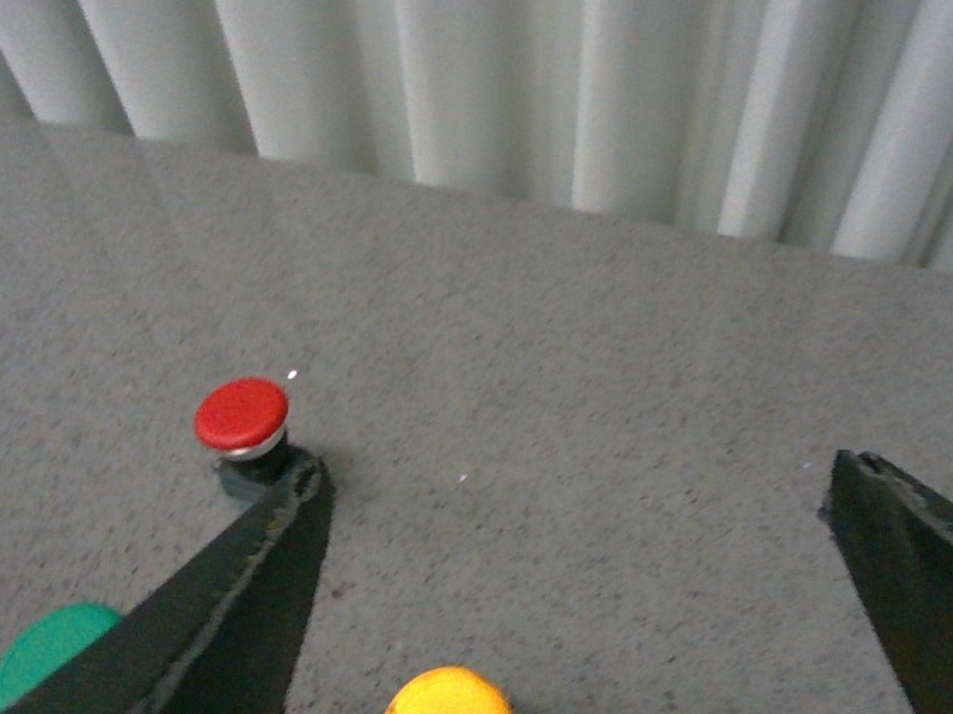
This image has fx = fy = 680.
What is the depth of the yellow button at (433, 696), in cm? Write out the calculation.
Real span ≈ 3.2 cm
Endpoints: (396, 696), (503, 696)
Span in pixels = 503 − 396 = 107 px
Distance = focal length × real span ÷ span in pixels = 680 × 3.2 ÷ 107 = 20.3 cm
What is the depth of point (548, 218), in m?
0.534
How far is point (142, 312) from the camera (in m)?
0.453
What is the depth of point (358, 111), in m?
0.610
